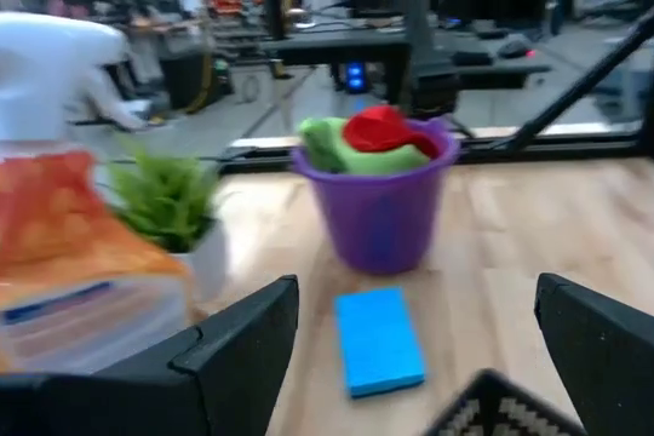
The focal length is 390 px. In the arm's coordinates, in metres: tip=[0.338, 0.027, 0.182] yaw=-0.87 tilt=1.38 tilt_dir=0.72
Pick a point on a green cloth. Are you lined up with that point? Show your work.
Green cloth: at (322, 143)
Going straight down, the gripper lands: below the picture
Offset right in the picture ~ -0.078 m
Offset up in the picture ~ 0.291 m
Picture right, in the arm's axes = (cos(yaw), sin(yaw)) = (cos(-0.87), sin(-0.87)) = (0.645, -0.764)
Picture up, in the arm's axes = (-sin(yaw), cos(yaw)) = (0.764, 0.645)
Move = offset right * picture right + offset up * picture up = -0.078 * (0.645, -0.764) + 0.291 * (0.764, 0.645) = (0.172, 0.247) m
Goal = tip + move = (0.338, 0.027) + (0.172, 0.247) = (0.510, 0.274) m
Distance to move = sqrt(0.172**2 + 0.247**2) = 0.301 m
Lined up (within 0.02 m)? 0.301 >= 0.02, so no
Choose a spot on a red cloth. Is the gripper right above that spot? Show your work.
Red cloth: at (380, 125)
Going straight down, the gripper lands: below the picture
Offset right in the picture ~ -0.019 m
Offset up in the picture ~ 0.296 m
Picture right, in the arm's axes = (cos(yaw), sin(yaw)) = (cos(-0.87), sin(-0.87)) = (0.645, -0.764)
Picture up, in the arm's axes = (-sin(yaw), cos(yaw)) = (0.764, 0.645)
Move = offset right * picture right + offset up * picture up = -0.019 * (0.645, -0.764) + 0.296 * (0.764, 0.645) = (0.214, 0.205) m
Goal = tip + move = (0.338, 0.027) + (0.214, 0.205) = (0.552, 0.232) m
Distance to move = sqrt(0.214**2 + 0.205**2) = 0.296 m
Lined up (within 0.02 m)? 0.296 >= 0.02, so no
